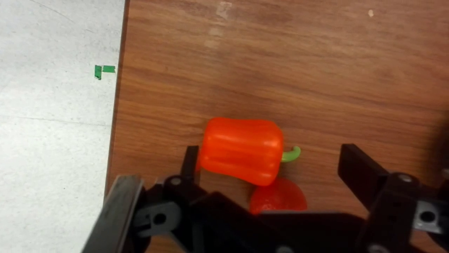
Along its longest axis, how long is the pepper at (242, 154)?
The real-world length of the pepper at (242, 154) comes to approximately 6.3 centimeters.

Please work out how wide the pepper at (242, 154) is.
In reality, the pepper at (242, 154) is 4.3 centimeters wide.

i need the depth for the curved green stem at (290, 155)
Relative to the camera, the curved green stem at (290, 155) sits at a depth of 18.5 centimeters.

